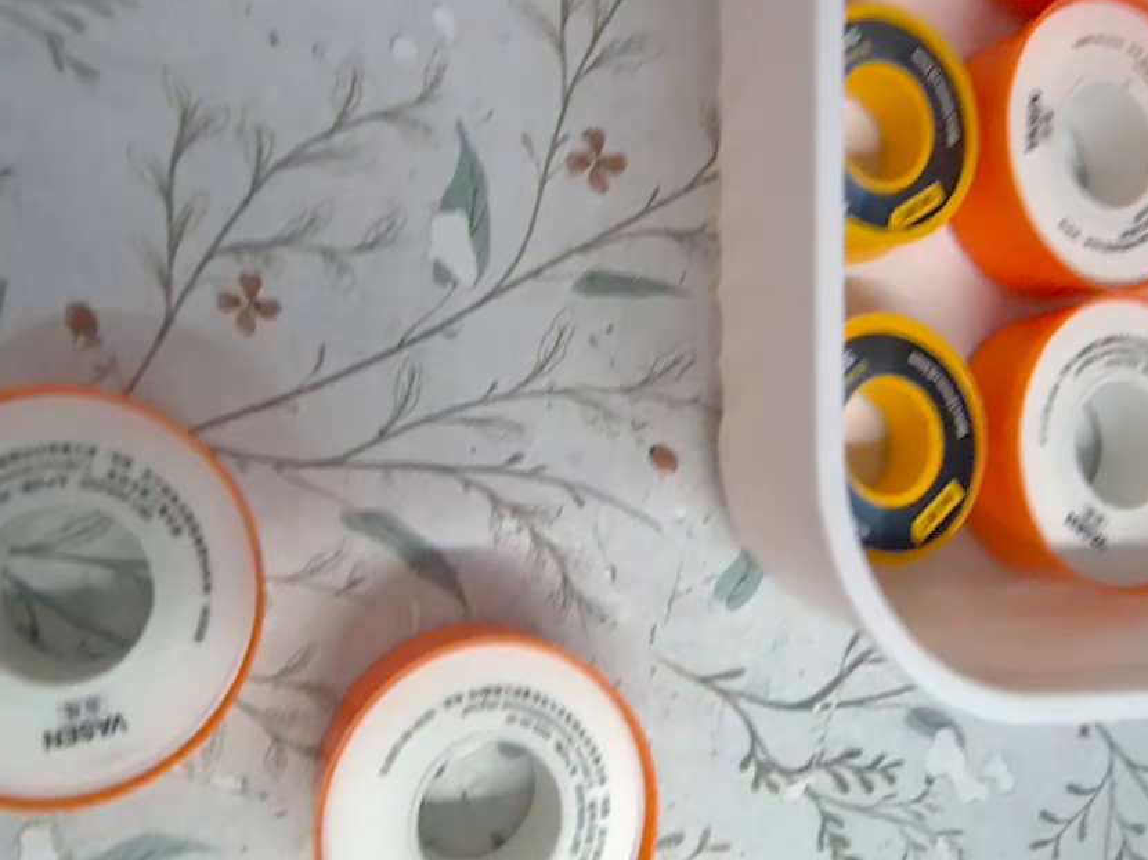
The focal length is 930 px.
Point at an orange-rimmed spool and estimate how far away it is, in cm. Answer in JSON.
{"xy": [487, 799], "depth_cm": 21.0}
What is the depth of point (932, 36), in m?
0.224
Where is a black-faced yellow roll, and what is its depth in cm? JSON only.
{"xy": [912, 401], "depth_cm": 22.4}
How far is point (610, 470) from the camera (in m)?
0.221
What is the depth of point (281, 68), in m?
0.202
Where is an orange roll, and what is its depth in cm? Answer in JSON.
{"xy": [1087, 205], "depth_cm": 23.1}
